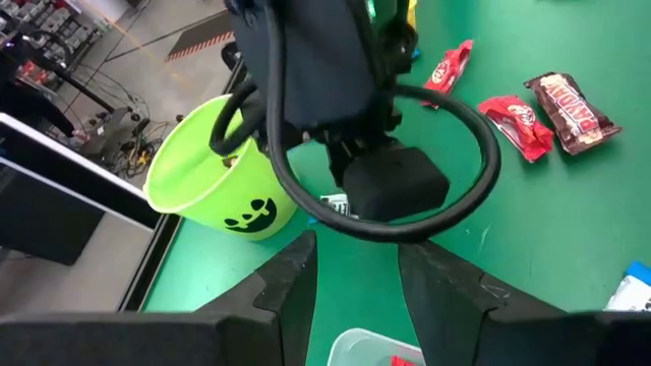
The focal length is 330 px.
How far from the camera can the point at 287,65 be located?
0.141 metres

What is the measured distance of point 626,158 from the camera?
0.256 meters

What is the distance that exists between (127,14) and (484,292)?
6837mm

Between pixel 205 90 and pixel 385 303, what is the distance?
9.407 feet

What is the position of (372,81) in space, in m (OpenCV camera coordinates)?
(0.018, -0.042, 0.133)

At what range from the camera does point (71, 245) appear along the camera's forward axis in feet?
7.436

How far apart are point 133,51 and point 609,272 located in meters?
5.309

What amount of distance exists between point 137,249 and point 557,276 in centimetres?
228.2

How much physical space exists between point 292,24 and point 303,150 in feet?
1.012

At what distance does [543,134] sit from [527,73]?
99 millimetres

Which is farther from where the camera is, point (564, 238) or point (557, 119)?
point (557, 119)

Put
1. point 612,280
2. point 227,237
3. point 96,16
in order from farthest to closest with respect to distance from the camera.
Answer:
point 96,16, point 227,237, point 612,280

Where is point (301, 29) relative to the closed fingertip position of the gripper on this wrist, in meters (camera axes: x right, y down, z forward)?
(-0.021, -0.081, 0.020)

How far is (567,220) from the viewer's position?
254mm

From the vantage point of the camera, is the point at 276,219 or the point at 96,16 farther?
the point at 96,16

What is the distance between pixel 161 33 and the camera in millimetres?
4211

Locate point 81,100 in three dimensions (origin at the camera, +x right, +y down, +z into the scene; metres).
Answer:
(-2.927, -1.026, 3.871)

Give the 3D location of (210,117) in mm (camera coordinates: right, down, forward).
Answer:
(-140, -82, 390)

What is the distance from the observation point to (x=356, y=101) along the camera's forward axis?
140mm

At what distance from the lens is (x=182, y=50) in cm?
355.0

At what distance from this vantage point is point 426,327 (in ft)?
0.271

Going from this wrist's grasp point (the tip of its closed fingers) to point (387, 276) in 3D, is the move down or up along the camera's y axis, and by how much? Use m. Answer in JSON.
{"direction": "down", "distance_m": 0.062}

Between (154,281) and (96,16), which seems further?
(96,16)

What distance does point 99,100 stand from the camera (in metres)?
3.199

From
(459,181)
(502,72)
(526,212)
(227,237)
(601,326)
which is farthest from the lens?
(227,237)

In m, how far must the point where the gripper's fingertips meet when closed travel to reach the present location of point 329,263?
0.231

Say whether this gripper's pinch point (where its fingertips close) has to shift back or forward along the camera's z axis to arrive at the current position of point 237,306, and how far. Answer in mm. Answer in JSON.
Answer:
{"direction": "back", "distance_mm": 50}
